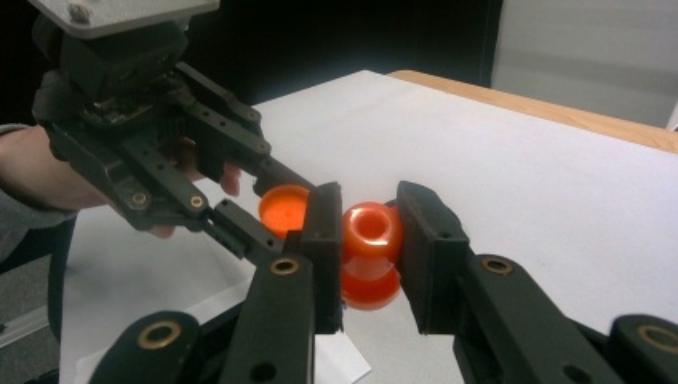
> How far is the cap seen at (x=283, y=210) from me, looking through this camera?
About 15.9 centimetres.
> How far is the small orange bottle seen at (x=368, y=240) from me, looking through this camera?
About 9.2 centimetres.
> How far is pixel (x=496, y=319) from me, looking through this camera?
About 5.7 centimetres.
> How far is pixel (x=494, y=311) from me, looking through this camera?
About 5.8 centimetres.
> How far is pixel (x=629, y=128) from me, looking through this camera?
About 39.8 centimetres.
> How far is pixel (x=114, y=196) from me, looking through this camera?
About 14.2 centimetres.
